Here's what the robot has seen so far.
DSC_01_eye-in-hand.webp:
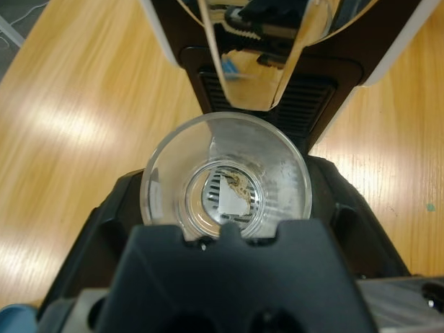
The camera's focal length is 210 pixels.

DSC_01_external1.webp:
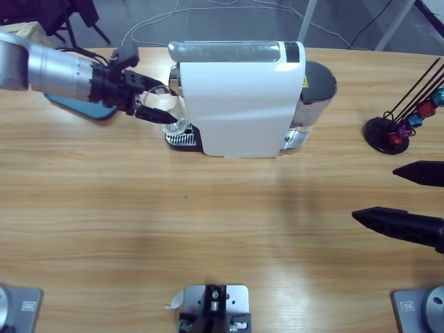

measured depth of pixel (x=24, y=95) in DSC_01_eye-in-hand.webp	0.284m
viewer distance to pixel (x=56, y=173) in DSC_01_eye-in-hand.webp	0.238m
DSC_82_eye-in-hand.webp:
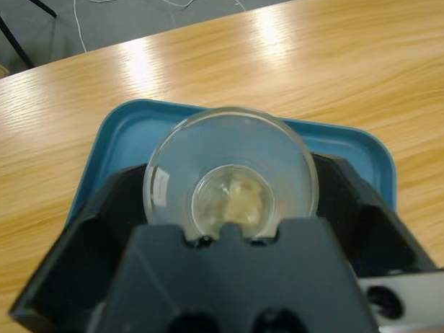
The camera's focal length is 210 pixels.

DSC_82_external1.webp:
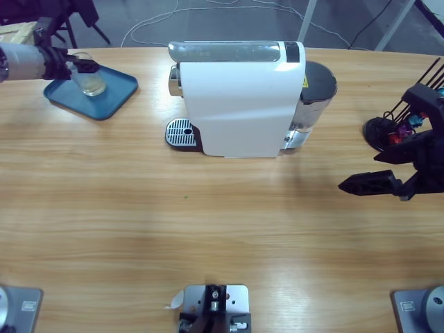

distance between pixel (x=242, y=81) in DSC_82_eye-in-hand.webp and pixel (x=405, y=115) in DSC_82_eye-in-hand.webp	0.145m
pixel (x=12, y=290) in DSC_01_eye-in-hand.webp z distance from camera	0.201m
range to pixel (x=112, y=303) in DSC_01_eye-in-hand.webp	0.042m
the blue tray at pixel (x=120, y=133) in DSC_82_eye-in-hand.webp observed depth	0.193m
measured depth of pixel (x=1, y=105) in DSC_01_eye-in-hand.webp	0.284m
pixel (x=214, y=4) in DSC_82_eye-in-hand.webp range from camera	1.264m
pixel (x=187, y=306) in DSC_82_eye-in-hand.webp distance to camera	0.040m
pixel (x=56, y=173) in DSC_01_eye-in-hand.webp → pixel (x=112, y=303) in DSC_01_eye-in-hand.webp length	0.253m
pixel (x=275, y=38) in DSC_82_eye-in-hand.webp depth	0.218m
